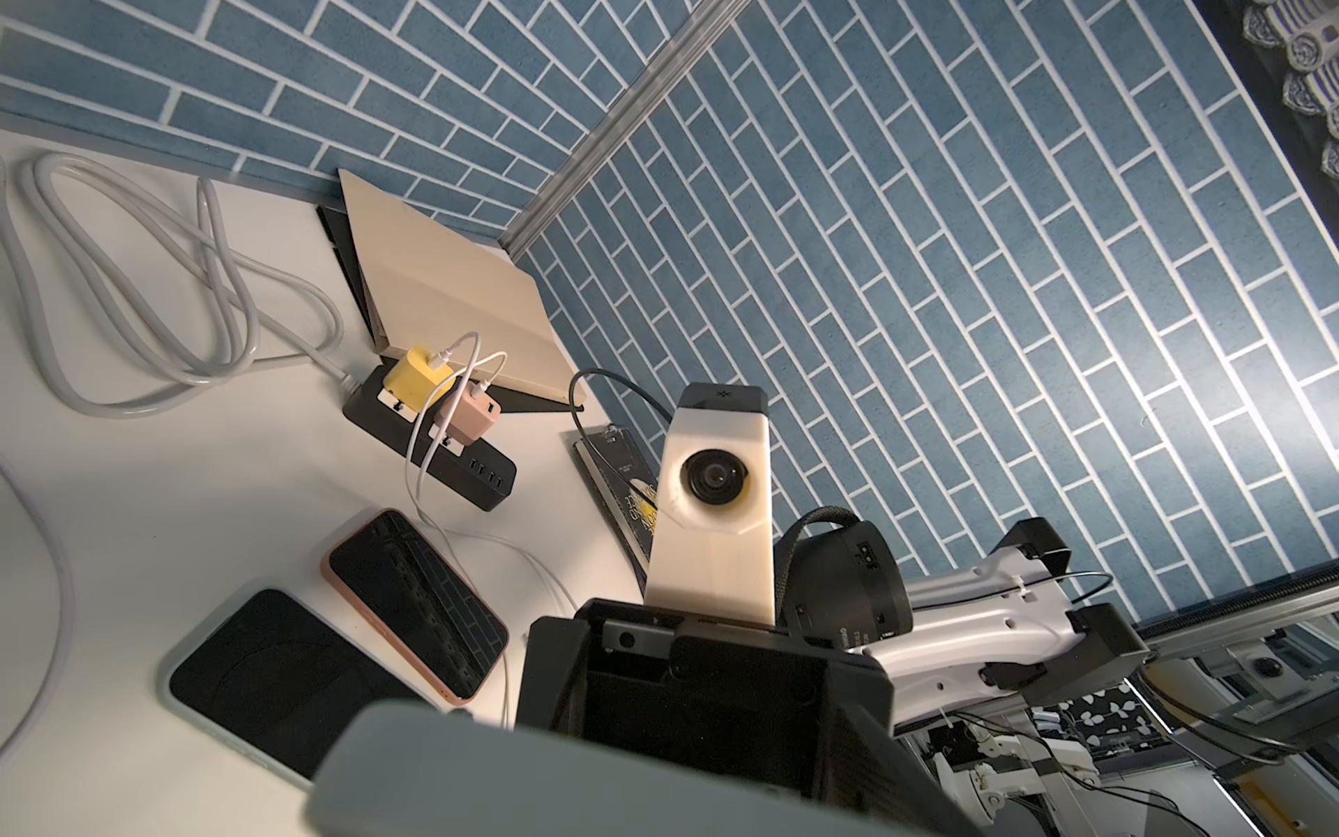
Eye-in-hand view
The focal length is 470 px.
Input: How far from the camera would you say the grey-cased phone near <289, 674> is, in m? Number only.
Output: 0.281
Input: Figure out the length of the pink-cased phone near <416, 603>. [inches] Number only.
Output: 5.7
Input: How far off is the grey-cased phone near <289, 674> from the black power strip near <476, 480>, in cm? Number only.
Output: 19.5
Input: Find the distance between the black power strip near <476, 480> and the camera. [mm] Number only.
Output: 442
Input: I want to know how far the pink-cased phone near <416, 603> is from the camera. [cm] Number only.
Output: 35.9
